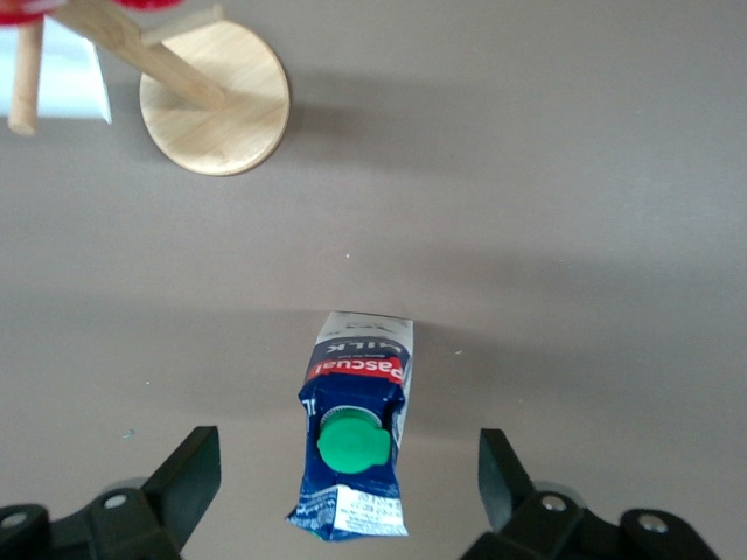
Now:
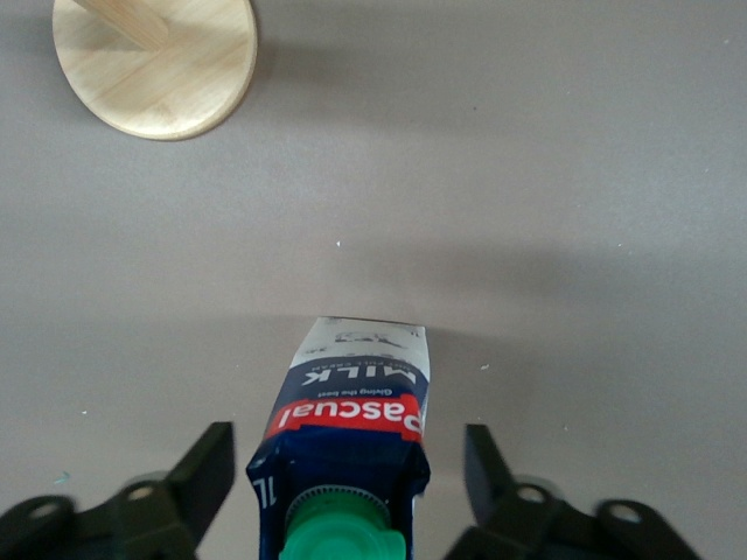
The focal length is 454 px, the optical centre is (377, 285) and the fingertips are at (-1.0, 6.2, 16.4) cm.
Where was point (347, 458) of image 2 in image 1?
[357, 390]
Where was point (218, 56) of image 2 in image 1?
[261, 115]
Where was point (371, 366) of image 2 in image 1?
[371, 342]
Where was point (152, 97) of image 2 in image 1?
[211, 144]
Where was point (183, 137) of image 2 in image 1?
[232, 174]
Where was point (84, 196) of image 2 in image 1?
[155, 217]
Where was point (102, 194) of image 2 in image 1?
[169, 215]
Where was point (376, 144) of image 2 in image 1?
[378, 181]
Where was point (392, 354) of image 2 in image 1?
[386, 336]
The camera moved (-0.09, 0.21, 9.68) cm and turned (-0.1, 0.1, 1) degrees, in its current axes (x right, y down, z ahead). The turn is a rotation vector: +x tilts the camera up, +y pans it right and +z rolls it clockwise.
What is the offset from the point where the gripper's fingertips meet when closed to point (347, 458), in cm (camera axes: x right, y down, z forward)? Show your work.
Match in image 1: (357, 390)
Lens distortion: small
Corrected for the turn = (357, 390) rotated by (0.1, -0.1, -1) degrees = (358, 390)
Disparity in y = 390 - 458 = -68 px
Pixels from centre = 390 - 285 = 105 px
Depth = (focal length * move down - pixels from centre * move ahead) / disparity = (454 * 0.21 - 105 * 9.68) / (-68) = (95.34 - 1016.4) / (-68) = -921.06 / (-68) = 13.5 cm
Right of the camera = (x - centre x) * depth / focal length = (347 - 377) * 13.5 / 454 = -0.9 cm
Down from the camera = (y - centre y) * depth / focal length = (458 - 285) * 13.5 / 454 = 5.1 cm
Offset = (right, down, depth) - fingertips = (-0.9, 5.1, 13.5) - (-1.0, 6.2, 16.4) = (0.1, -1.1, -2.9) cm
Would closing now pinch that exact spot? maybe
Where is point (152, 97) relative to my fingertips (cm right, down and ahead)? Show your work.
Match in image 1: (211, 144)
Lens distortion: small
Corrected for the turn = (211, 144) rotated by (0.1, -0.1, -1) degrees = (208, 146)
Disparity in x = 208 - 152 = 56 px
Pixels from centre = 208 - 377 = -169 px
Depth = (focal length * move right - pixels from centre * move ahead) / disparity = (454 * (-0.09) - (-169) * 9.68) / 56 = (-40.86 - (-1635.92)) / 56 = 1595.06 / 56 = 28.5 cm
Right of the camera ~ -14.2 cm
Down from the camera ~ -12.0 cm
Offset = (right, down, depth) - fingertips = (-14.2, -12.0, 28.5) - (-1.0, 6.2, 16.4) = (-13.2, -18.2, 12.1) cm
Would closing now pinch that exact spot? no
